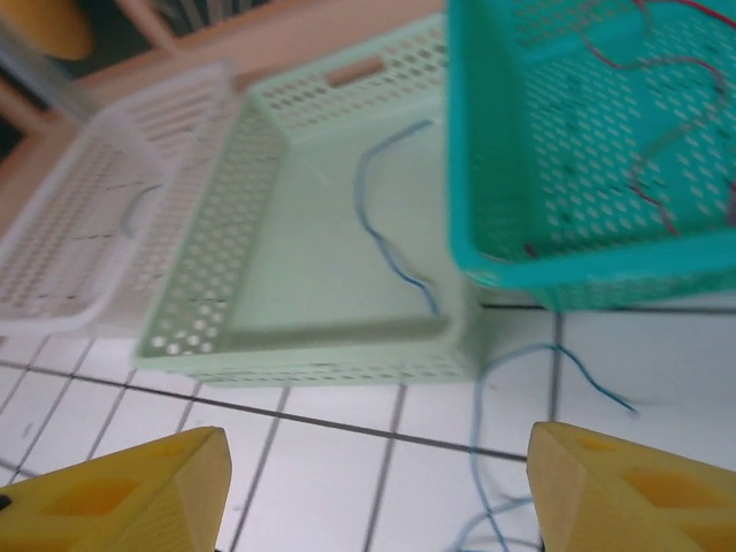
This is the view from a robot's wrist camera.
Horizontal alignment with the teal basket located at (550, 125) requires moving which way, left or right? right
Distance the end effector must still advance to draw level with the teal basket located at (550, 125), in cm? 33.8
